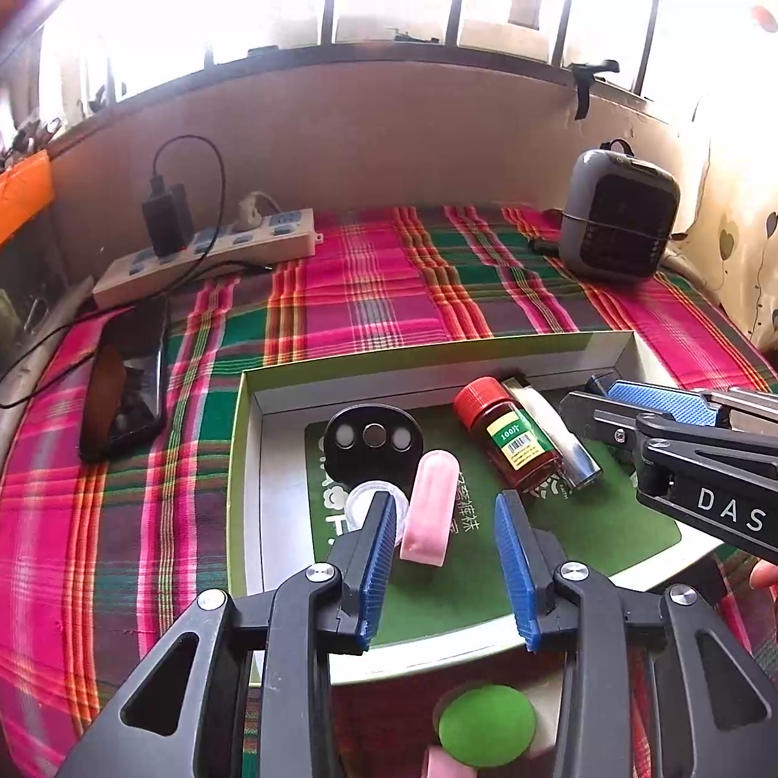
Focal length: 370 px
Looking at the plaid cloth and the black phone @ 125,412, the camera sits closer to the black phone.
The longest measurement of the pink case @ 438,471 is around 5 centimetres.
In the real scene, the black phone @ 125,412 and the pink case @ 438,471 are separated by 20 centimetres, point to point.
